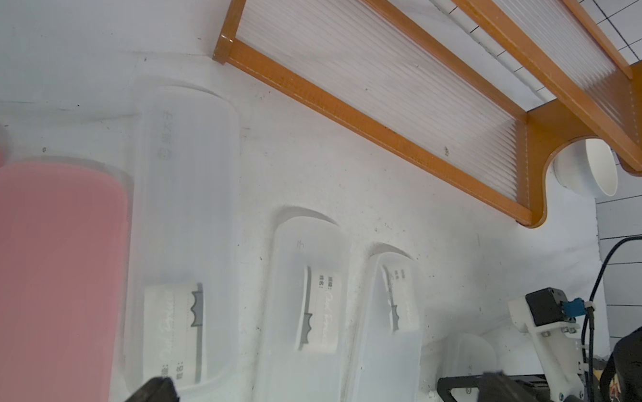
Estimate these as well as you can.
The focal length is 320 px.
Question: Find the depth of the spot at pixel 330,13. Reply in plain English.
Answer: Looks like 37.2 centimetres.

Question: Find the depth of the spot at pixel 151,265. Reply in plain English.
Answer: Looks like 23.4 centimetres.

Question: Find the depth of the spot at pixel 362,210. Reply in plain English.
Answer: Looks like 35.2 centimetres.

